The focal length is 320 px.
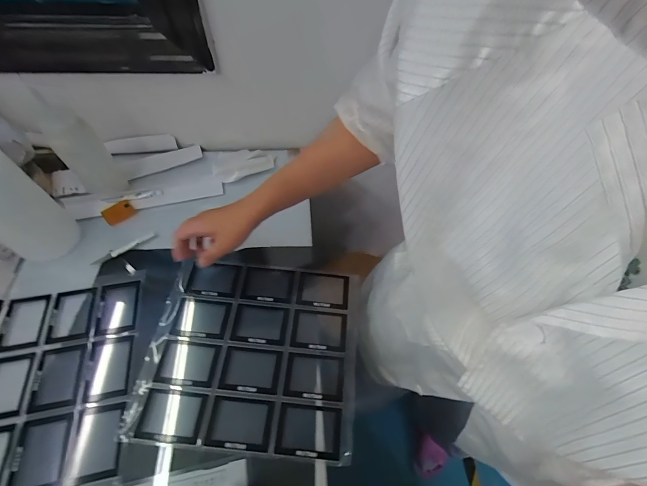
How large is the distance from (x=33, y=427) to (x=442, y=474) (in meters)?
1.177

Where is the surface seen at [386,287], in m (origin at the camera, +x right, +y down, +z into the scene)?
(0.097, 0.069, 0.489)

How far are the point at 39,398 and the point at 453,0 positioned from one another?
633 mm

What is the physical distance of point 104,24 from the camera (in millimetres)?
505

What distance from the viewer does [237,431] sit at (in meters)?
0.426

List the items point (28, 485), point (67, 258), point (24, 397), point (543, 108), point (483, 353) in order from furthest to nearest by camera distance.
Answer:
1. point (67, 258)
2. point (24, 397)
3. point (28, 485)
4. point (483, 353)
5. point (543, 108)

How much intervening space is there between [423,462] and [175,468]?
92.1 centimetres

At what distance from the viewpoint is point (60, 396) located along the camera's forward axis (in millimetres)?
442

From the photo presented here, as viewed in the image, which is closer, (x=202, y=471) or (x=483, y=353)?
(x=483, y=353)

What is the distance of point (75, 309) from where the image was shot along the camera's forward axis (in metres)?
0.507

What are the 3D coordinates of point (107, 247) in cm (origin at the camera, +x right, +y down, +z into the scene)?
(-40.6, 0.8, 59.8)

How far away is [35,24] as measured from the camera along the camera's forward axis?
20.03 inches

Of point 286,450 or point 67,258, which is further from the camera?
point 67,258

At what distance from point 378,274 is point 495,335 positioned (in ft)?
1.021

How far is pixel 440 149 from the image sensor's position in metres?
0.199

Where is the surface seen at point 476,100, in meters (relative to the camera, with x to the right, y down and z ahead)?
(0.085, -0.078, 0.176)

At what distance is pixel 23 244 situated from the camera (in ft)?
1.717

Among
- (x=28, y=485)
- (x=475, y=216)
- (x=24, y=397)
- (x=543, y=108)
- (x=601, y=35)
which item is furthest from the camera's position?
(x=24, y=397)

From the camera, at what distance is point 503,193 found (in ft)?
0.628

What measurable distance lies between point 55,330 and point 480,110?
625 mm

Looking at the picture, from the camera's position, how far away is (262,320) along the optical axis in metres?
0.507

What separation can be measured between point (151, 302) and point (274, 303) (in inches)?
7.92

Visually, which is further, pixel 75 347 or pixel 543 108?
pixel 75 347
